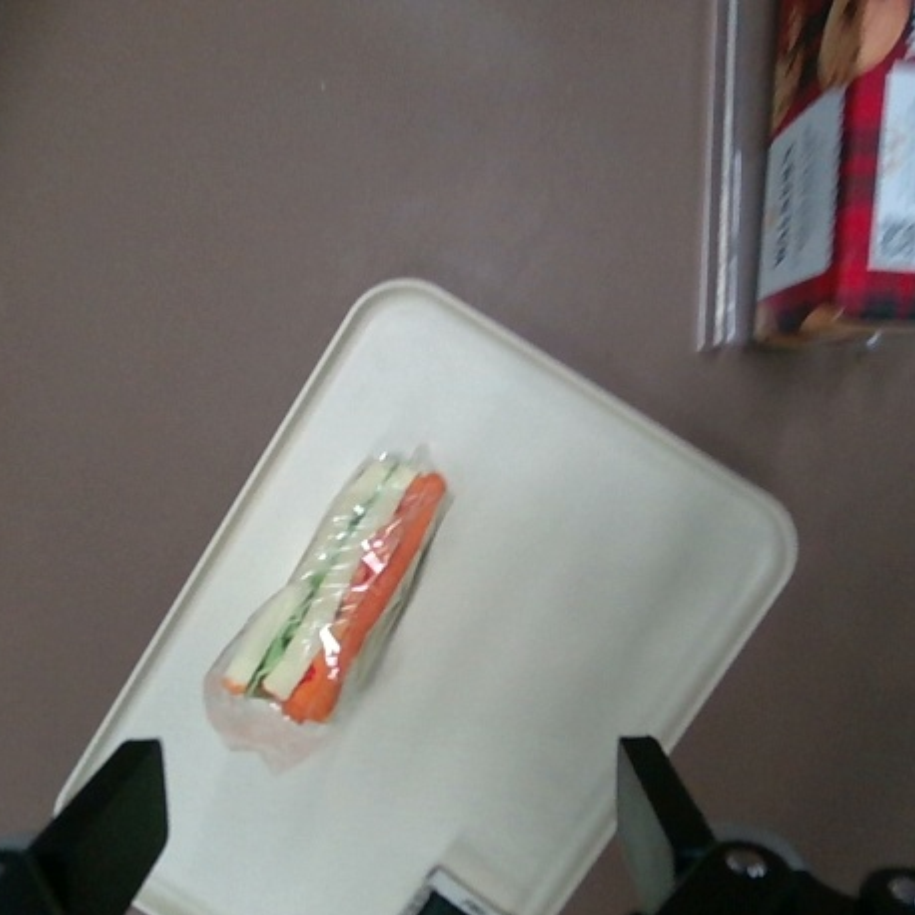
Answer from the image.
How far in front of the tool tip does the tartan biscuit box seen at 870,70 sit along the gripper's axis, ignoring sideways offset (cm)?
15.3 centimetres
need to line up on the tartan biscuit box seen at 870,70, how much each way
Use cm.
16.5 centimetres to the right, 18.7 centimetres up
